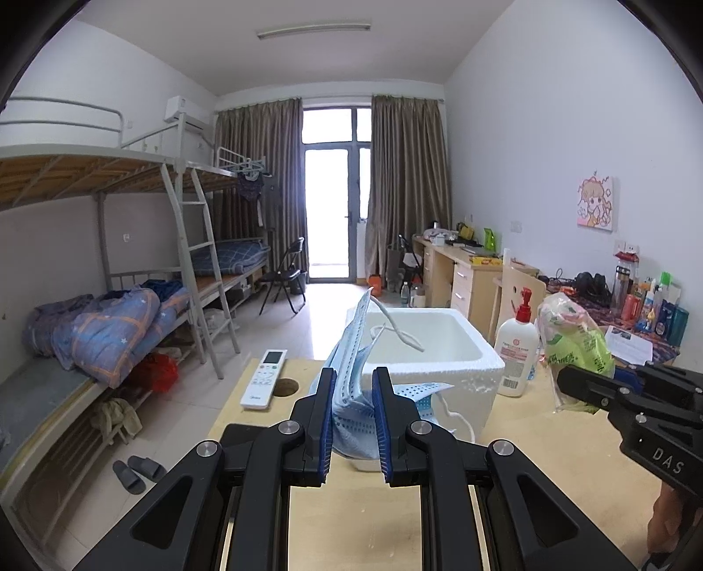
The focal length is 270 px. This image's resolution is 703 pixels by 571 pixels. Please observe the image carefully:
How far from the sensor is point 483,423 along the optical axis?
26.4 centimetres

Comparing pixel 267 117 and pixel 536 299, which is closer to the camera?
pixel 536 299

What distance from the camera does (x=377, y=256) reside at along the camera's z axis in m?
3.512

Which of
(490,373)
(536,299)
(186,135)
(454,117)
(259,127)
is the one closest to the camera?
(490,373)

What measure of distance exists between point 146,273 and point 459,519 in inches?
85.36

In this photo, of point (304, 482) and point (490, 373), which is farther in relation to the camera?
point (490, 373)

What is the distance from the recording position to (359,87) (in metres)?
2.790

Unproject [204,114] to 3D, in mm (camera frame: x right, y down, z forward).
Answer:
(-2010, -2581, 2541)

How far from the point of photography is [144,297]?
3.608 ft

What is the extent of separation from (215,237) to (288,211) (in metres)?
1.161

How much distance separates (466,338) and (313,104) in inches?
152.87

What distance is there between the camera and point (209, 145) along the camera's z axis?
2.950 meters

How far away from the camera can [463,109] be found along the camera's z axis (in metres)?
2.365

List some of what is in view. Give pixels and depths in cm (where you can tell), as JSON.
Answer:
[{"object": "floor", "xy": [327, 308], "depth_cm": 291.7}, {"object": "glass door", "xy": [336, 193]}]

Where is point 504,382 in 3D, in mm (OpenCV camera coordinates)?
(267, 136, 414)

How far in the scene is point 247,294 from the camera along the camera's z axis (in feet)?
9.624

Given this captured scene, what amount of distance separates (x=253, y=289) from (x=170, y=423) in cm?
211.4

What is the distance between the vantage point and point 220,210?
130.82 inches
